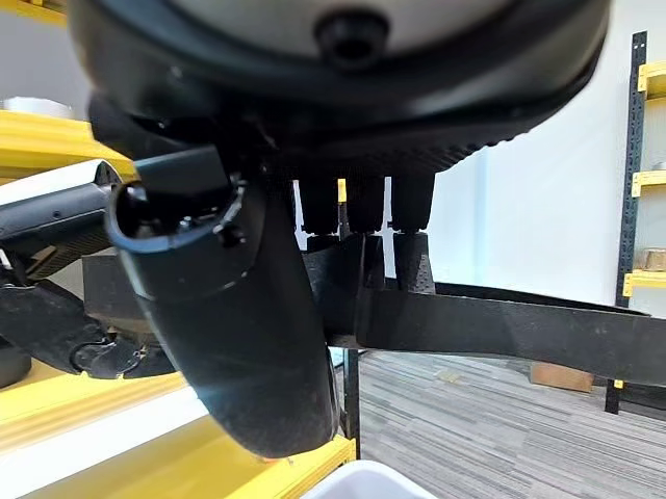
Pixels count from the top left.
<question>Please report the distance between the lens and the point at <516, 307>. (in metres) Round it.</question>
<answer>The depth is 0.09 metres.</answer>
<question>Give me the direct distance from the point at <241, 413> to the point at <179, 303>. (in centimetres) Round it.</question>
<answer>My estimate is 3 centimetres.</answer>
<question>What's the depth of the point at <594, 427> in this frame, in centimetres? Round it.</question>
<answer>The point at <594, 427> sits about 113 centimetres away.</answer>
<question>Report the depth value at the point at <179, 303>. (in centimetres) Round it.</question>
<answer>I'd estimate 5 centimetres.</answer>
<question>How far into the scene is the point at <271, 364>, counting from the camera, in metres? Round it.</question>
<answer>0.06 metres or so.</answer>
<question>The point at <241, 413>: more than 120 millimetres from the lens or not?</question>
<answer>No</answer>
